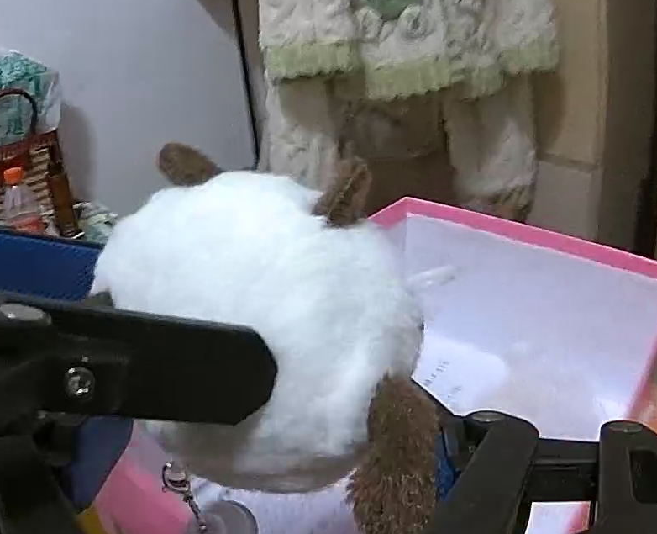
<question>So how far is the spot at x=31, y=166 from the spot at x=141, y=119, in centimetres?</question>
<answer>33.7 centimetres.</answer>
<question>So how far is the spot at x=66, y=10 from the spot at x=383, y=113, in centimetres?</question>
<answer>73.3 centimetres.</answer>
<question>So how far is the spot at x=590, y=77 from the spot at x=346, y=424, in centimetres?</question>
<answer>115.1 centimetres.</answer>
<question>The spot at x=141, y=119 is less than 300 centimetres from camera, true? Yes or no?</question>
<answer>Yes.</answer>
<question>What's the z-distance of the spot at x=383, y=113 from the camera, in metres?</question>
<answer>1.387 metres.</answer>
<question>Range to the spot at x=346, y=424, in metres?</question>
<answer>0.126 metres.</answer>
